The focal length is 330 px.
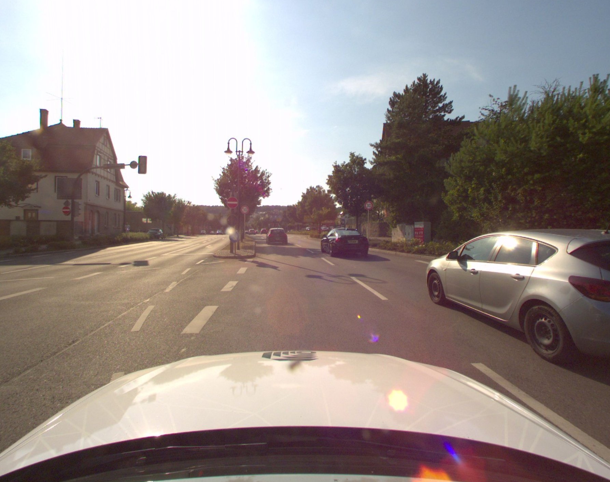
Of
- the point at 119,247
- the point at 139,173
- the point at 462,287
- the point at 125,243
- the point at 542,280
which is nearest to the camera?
the point at 542,280

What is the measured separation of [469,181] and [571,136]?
17.6ft

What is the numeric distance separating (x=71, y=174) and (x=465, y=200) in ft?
107

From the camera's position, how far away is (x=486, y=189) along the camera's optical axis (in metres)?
16.2

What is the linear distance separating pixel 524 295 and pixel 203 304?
5194mm

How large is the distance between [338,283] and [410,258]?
7.50 m

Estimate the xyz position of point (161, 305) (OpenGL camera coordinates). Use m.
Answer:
(-2.78, -1.22, -6.26)

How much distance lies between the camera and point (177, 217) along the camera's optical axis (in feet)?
200

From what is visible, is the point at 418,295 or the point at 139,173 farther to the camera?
the point at 139,173

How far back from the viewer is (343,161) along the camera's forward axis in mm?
27910

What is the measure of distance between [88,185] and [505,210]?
109 feet

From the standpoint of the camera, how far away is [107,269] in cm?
1233

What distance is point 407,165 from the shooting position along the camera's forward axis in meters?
27.5

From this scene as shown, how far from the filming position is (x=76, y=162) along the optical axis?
97.7 feet

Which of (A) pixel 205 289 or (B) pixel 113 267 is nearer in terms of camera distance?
(A) pixel 205 289

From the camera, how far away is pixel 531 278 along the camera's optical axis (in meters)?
4.18

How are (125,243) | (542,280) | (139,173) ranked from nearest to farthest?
(542,280) < (139,173) < (125,243)

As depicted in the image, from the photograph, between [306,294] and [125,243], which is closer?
[306,294]

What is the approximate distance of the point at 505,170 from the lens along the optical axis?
48.5 feet

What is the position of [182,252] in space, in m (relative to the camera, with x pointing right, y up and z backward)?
(-7.68, -0.71, -20.16)

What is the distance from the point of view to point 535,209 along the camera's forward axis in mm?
14195

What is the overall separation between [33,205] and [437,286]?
35.6 metres

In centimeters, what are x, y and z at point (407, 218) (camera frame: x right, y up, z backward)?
(724, 162, -2415)
